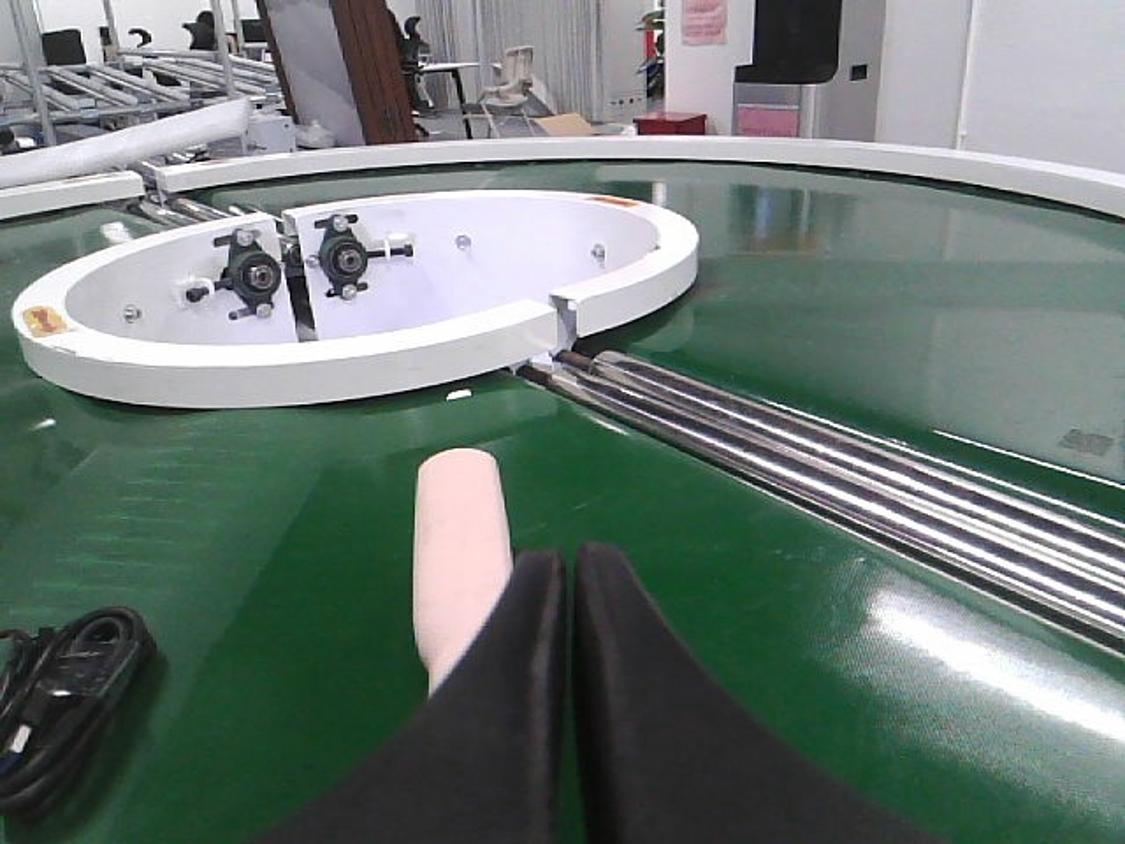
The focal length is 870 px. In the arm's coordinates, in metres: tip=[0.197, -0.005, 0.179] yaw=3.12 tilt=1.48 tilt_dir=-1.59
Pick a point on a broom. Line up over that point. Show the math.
Broom: pixel (457, 535)
Going straight down, the gripper lands: below the image
Error right in the image ~ -0.044 m
Error up in the image ~ 0.190 m
Image right, in the arm's axes = (cos(yaw), sin(yaw)) = (cos(3.12), sin(3.12)) = (-1.000, 0.022)
Image up, in the arm's axes = (-sin(yaw), cos(yaw)) = (-0.022, -1.000)
Move = error right * image right + error up * image up = -0.044 * (-1.000, 0.022) + 0.190 * (-0.022, -1.000) = (0.040, -0.191) m
Goal = tip + move = (0.197, -0.005) + (0.040, -0.191) = (0.237, -0.196) m
Distance to move = sqrt(0.040**2 + (-0.191)**2) = 0.195 m
Lined up before moving (within 0.02 m)? 0.195 >= 0.02, so no
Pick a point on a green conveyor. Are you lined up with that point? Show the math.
Green conveyor: pixel (262, 509)
Going straight down, the gripper lands: below the image
Error right in the image ~ -0.171 m
Error up in the image ~ 0.314 m
Image right, in the arm's axes = (cos(yaw), sin(yaw)) = (cos(3.12), sin(3.12)) = (-1.000, 0.022)
Image up, in the arm's axes = (-sin(yaw), cos(yaw)) = (-0.022, -1.000)
Move = error right * image right + error up * image up = -0.171 * (-1.000, 0.022) + 0.314 * (-0.022, -1.000) = (0.164, -0.318) m
Goal = tip + move = (0.197, -0.005) + (0.164, -0.318) = (0.361, -0.323) m
Distance to move = sqrt(0.164**2 + (-0.318)**2) = 0.358 m
Lined up (within 0.02 m)? 0.358 >= 0.02, so no
